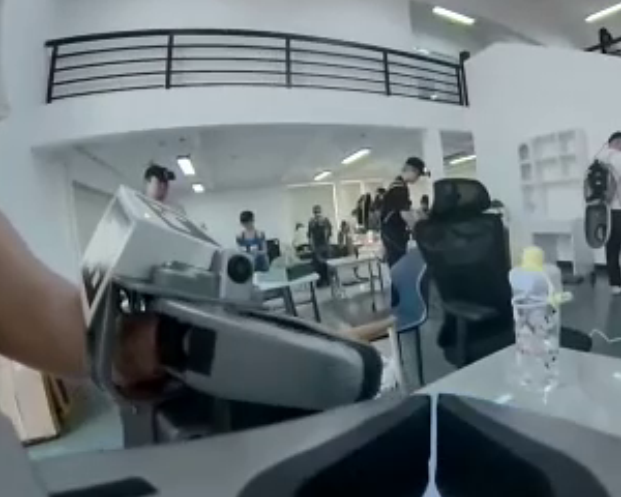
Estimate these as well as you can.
Please report the distance between the lens and the spot at (516,224). Measure in feet. Answer: about 12.3 ft
i need the depth for the spot at (274,30)
Measure in feet. Answer: about 13.7 ft
Please compare the spot at (365,181) and the spot at (334,112) and say which is nearer to the camera. Answer: the spot at (334,112)
Tell me if the spot at (363,27) is farther away than the spot at (205,30). Answer yes or no. Answer: yes
Please report the distance between the lens and the spot at (450,19). Measure in feet. Answer: about 16.1 ft
Estimate the real-world distance between the spot at (334,112) and the spot at (205,30). Measure in feet. Answer: about 6.6 ft
